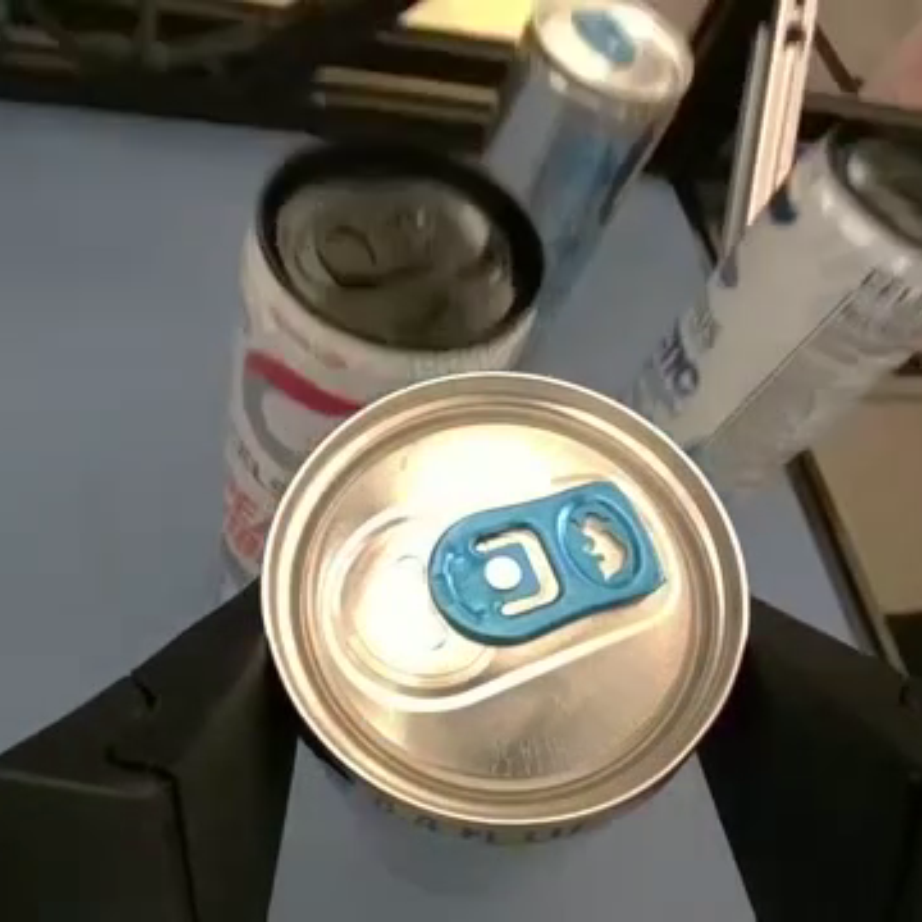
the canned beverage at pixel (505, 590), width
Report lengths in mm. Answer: 49
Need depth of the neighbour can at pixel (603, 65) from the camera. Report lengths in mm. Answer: 240
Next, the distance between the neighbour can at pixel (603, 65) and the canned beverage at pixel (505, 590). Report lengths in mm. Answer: 208
